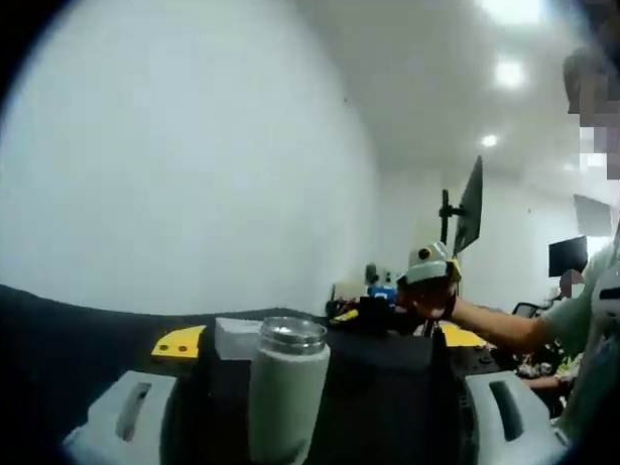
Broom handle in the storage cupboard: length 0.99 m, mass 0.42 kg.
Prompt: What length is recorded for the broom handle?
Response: 0.99 m

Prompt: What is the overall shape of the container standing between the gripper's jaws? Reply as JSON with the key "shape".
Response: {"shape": "cylindrical"}

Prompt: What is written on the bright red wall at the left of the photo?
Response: The wall is white, not red, and has no visible writing.

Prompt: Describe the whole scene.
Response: A pale bottle-like container with a clear top stands in front of a gripper with white and yellow parts, in a room with white walls and ceiling lights. At the right, a person in a light top holds a device with white and yellow parts. A dark screen on a stand and some clutter are visible in the background.

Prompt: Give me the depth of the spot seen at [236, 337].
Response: 33.7 cm.

